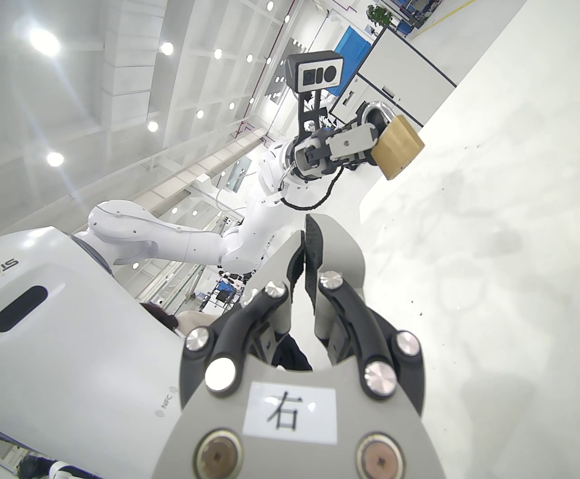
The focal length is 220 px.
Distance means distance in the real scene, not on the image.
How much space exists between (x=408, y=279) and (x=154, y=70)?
458.2 cm

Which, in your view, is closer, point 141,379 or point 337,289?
point 337,289

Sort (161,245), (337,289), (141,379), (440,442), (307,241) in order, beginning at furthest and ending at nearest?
(161,245) → (141,379) → (440,442) → (307,241) → (337,289)

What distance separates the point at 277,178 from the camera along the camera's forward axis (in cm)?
38.4

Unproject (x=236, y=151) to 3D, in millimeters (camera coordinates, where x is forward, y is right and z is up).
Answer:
(5768, -1377, 2048)

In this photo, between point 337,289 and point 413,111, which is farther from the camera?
point 413,111

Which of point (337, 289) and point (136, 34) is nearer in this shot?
point (337, 289)

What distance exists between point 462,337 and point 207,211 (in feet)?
18.55

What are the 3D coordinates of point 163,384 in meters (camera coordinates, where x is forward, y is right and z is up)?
(0.300, -0.181, -0.227)

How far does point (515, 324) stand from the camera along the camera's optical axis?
5.88 inches

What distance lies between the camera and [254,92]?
223.36 inches

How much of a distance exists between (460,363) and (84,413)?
41.5 centimetres

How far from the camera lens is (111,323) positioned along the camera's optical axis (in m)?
0.31

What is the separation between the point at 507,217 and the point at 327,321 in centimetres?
23.4

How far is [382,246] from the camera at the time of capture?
15.40 inches

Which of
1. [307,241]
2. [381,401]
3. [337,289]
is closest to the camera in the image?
[381,401]

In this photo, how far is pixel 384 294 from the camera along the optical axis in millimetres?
313

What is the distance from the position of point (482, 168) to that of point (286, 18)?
6893 mm

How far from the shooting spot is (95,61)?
2.54 meters

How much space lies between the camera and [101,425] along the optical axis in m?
0.24

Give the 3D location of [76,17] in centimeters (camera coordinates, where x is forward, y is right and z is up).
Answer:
(204.3, -235.8, 233.2)

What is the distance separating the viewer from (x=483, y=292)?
186mm

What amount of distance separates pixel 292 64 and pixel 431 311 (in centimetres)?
31.7
